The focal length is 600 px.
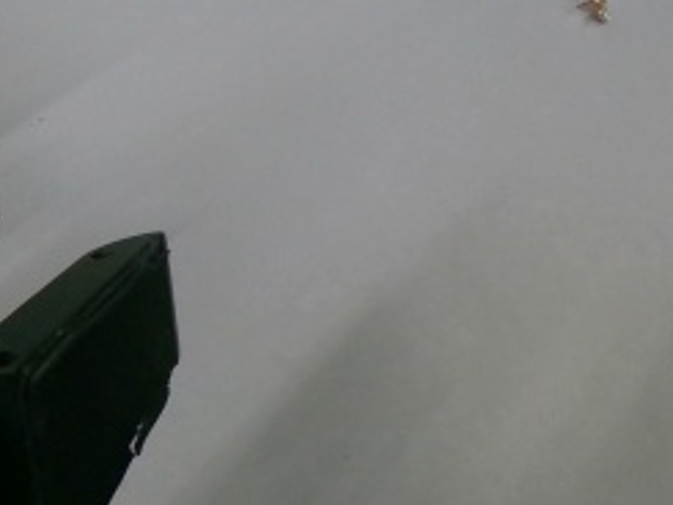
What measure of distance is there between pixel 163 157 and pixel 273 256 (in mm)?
50

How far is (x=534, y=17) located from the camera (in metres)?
0.217

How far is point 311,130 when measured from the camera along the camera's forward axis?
19.1cm

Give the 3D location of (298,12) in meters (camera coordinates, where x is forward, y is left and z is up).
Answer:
(0.219, 0.014, 0.090)

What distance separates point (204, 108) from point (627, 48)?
153mm

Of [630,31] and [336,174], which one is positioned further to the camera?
[630,31]

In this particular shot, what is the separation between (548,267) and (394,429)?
6.3 centimetres

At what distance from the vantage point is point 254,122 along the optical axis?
193mm

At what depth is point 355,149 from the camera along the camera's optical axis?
188 mm

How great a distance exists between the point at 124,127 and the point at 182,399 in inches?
3.61

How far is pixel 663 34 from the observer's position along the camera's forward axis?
0.213 meters

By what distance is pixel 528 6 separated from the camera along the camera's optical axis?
221 mm

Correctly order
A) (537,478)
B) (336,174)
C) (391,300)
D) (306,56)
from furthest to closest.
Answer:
(306,56), (336,174), (391,300), (537,478)

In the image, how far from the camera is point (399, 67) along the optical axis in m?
0.205

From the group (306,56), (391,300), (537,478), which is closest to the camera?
(537,478)

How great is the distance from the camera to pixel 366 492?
0.139m

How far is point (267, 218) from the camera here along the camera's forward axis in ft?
0.576

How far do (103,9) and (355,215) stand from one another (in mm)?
129

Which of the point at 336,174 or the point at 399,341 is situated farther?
the point at 336,174

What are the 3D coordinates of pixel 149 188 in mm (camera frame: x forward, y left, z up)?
(181, 56, 19)

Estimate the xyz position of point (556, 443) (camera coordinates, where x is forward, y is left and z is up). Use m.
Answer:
(0.144, -0.053, -0.046)
